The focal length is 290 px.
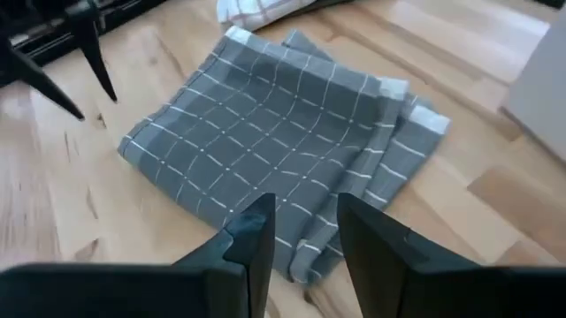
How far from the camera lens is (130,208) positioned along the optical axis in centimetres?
30.8

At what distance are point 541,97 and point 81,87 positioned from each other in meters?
0.576

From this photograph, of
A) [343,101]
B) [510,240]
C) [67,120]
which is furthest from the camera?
[67,120]

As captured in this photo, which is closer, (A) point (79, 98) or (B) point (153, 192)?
(B) point (153, 192)

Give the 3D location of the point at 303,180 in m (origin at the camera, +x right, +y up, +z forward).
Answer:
(0.022, -0.021, 0.282)

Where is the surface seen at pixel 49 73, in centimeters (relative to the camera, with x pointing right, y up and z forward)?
(-39.2, 14.4, 47.9)

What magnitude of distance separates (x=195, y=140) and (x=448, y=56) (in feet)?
1.040

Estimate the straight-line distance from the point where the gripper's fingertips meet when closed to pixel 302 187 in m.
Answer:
0.168

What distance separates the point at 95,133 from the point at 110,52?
0.591ft

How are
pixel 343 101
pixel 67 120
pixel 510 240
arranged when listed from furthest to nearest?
pixel 67 120 > pixel 343 101 > pixel 510 240

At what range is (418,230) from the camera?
247 mm

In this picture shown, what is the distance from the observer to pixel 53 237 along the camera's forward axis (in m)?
0.305

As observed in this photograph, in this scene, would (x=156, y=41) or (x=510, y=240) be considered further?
(x=156, y=41)

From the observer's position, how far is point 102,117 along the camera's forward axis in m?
0.394

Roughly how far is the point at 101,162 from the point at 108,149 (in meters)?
0.019

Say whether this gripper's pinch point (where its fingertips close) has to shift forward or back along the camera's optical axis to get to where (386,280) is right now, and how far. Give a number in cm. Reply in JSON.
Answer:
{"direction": "back", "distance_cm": 3.8}

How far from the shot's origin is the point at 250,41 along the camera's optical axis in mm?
362

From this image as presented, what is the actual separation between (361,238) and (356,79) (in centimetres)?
24.7

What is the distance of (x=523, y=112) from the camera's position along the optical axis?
27.2 cm

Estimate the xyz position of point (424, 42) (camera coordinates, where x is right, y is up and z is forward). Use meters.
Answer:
(0.182, 0.148, 0.362)

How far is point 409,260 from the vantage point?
6.1cm

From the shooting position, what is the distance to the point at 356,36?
391 mm

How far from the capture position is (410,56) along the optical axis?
0.353 metres

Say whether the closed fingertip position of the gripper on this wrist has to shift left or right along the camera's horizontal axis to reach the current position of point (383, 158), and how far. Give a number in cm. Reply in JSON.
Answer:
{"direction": "right", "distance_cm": 9.0}

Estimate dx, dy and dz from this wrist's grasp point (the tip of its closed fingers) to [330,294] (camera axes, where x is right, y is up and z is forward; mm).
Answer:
(29, -91, 122)

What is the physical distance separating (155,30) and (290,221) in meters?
0.426
